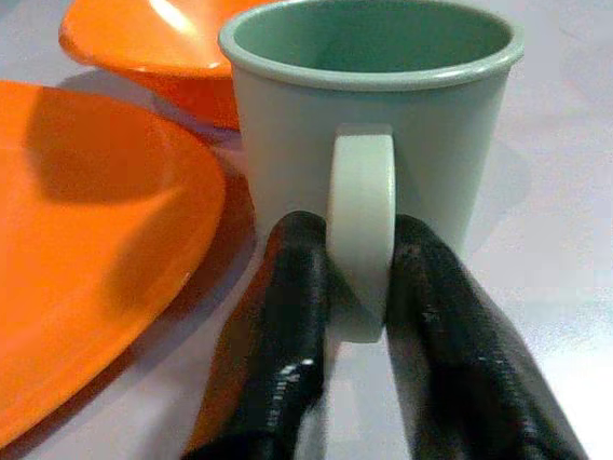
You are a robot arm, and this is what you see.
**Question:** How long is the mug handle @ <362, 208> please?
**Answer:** Around 0.046 metres

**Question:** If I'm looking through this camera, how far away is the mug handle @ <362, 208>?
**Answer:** Around 0.077 metres

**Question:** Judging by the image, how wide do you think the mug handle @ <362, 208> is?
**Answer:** Around 0.012 metres

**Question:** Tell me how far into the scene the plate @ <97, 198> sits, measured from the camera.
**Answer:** Around 0.175 metres

